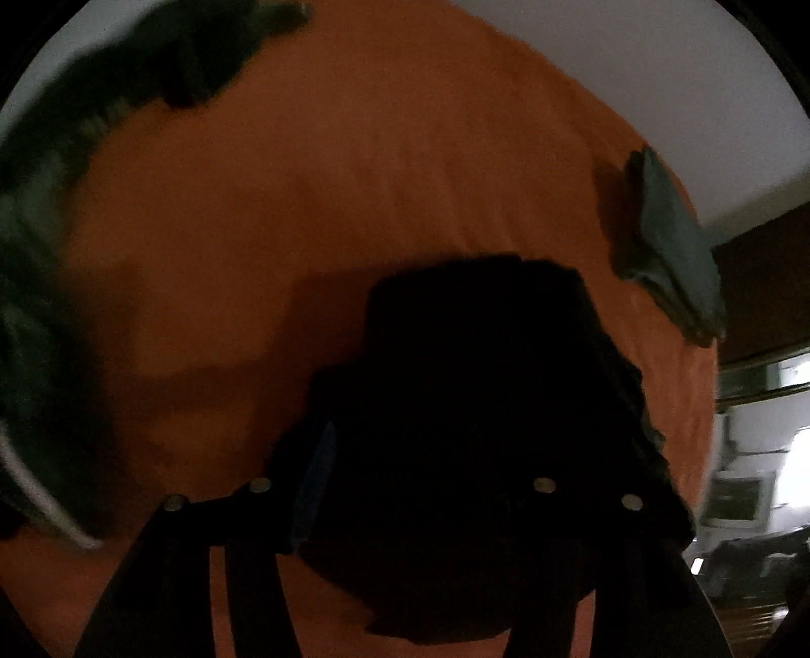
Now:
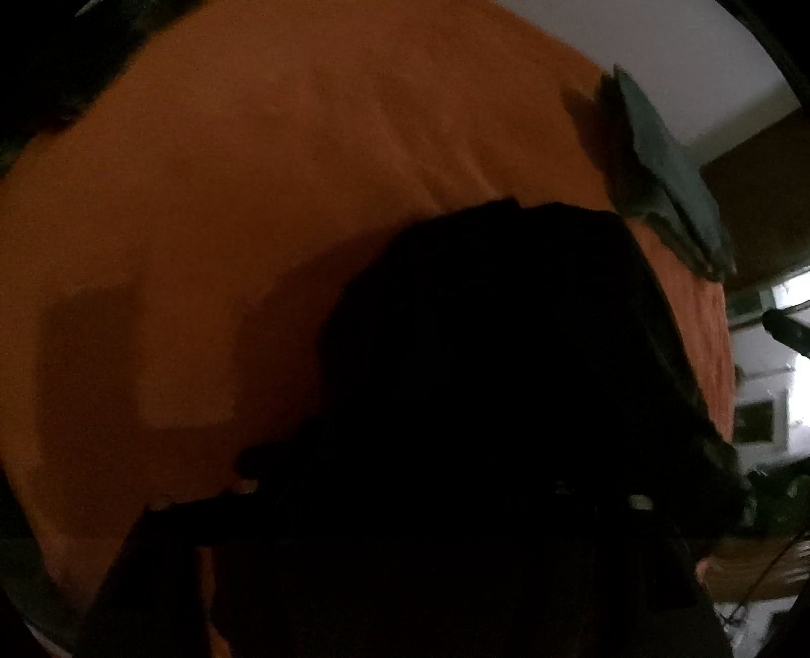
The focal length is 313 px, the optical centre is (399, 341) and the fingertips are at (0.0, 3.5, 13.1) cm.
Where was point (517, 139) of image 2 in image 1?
[541, 205]
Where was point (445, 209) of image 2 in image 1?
[474, 249]
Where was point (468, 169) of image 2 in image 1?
[497, 224]
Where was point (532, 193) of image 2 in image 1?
[543, 248]
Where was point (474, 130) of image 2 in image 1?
[510, 187]
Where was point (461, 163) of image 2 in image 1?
[493, 219]
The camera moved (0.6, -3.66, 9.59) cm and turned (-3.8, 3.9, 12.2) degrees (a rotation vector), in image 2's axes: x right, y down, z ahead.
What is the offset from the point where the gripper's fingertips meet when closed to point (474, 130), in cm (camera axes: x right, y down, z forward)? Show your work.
Match in image 1: (510, 187)
Lens distortion: too large to triangulate
Estimated depth ≈ 18.8 cm
Right of the camera ≈ 5.6 cm
Down from the camera ≈ -15.7 cm
Offset = (right, down, depth) - fingertips = (5.6, -15.7, 18.8) - (0.0, 3.5, 13.1) = (5.6, -19.2, 5.7) cm
Would the fingertips close on that exact spot? no
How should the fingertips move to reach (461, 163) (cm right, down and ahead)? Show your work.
Match in image 1: (493, 219)
Lens distortion: too large to triangulate
Estimated depth ≈ 17.7 cm
Right of the camera ≈ 4.1 cm
Down from the camera ≈ -11.6 cm
Offset = (right, down, depth) - fingertips = (4.1, -11.6, 17.7) - (0.0, 3.5, 13.1) = (4.1, -15.1, 4.6) cm
Would the fingertips close on that exact spot? no
